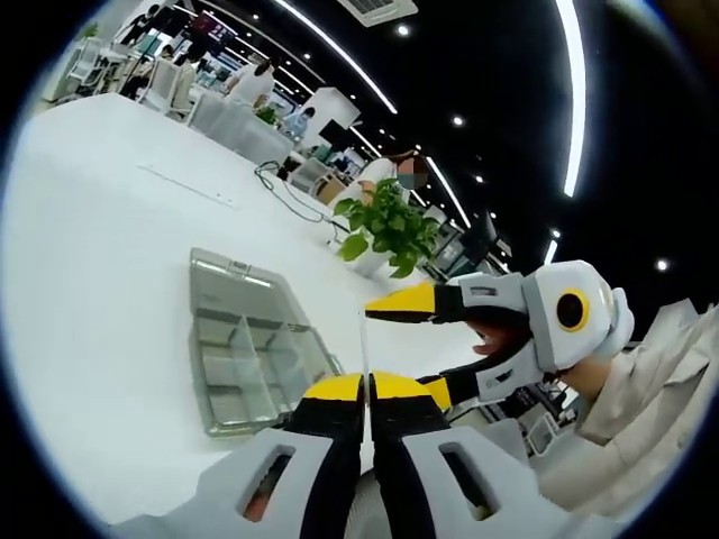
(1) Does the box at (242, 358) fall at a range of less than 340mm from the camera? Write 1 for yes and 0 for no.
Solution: 1
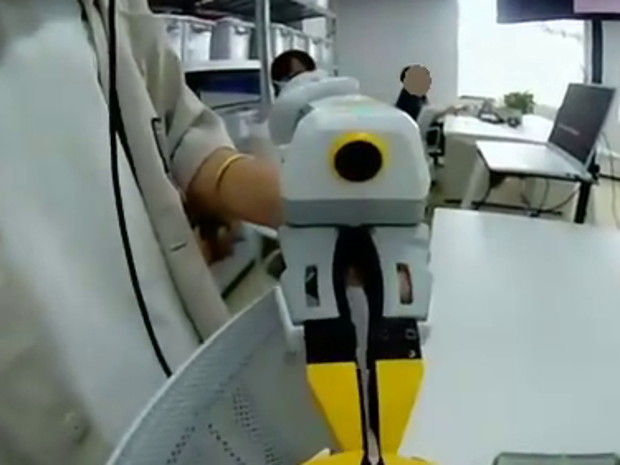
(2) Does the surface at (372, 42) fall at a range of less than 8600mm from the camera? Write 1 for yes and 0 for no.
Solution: 1
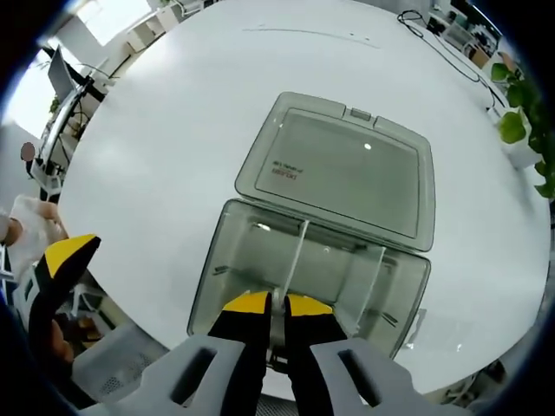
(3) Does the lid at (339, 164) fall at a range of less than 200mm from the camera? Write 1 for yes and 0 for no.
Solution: 1
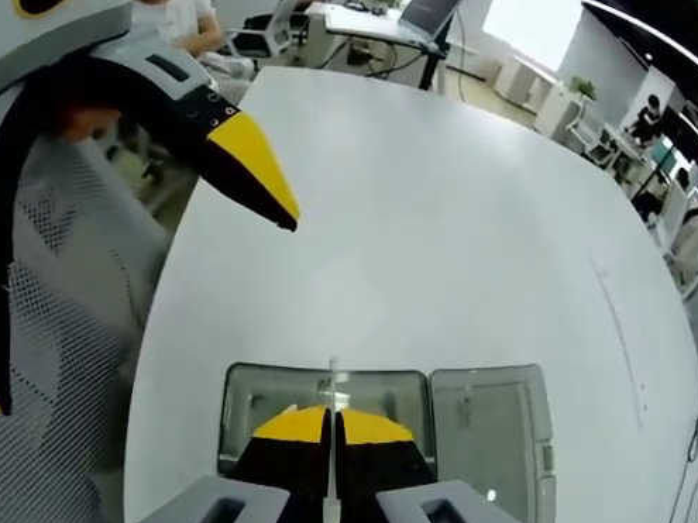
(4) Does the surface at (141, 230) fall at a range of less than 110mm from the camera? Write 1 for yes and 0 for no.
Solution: 0
